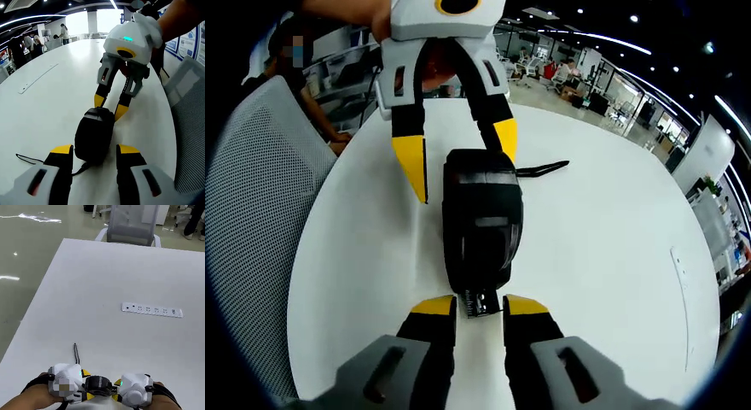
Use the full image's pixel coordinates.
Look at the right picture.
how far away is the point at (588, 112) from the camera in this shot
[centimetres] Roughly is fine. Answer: Maybe 298 centimetres.
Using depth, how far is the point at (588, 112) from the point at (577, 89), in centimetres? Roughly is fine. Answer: Just about 65 centimetres.
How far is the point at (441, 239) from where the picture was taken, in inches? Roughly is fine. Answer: The depth is 6 inches.
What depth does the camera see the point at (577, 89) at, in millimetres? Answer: That's 2956 millimetres.
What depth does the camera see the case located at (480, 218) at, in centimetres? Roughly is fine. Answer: Maybe 9 centimetres.
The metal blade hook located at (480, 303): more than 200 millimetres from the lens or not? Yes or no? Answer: no
